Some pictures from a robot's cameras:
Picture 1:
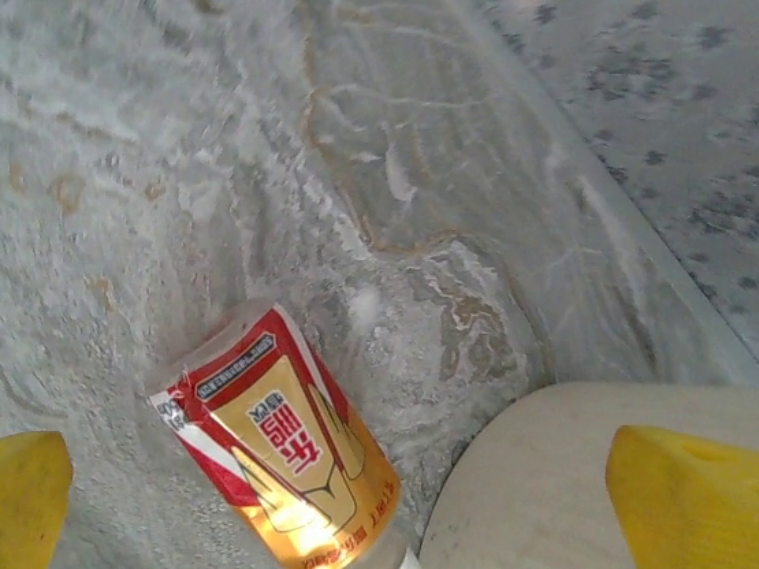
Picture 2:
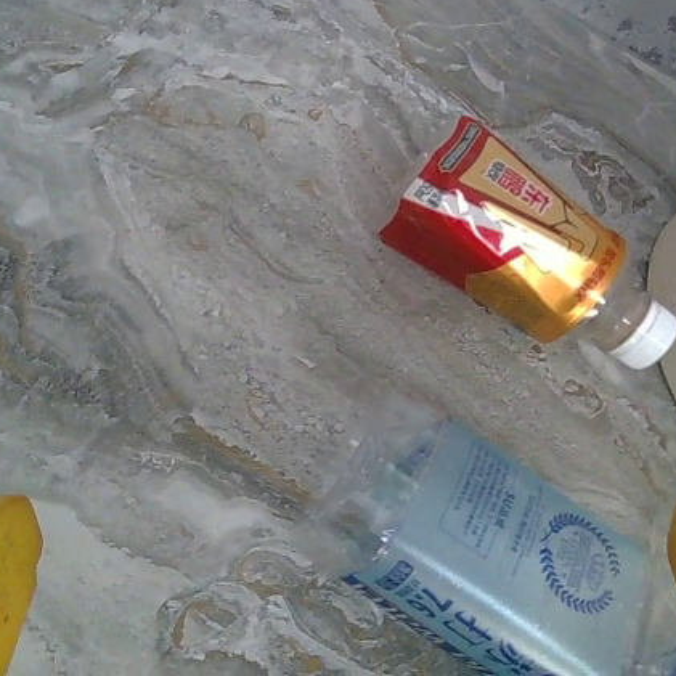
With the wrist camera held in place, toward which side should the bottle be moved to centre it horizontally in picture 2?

left

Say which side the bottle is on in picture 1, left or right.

left

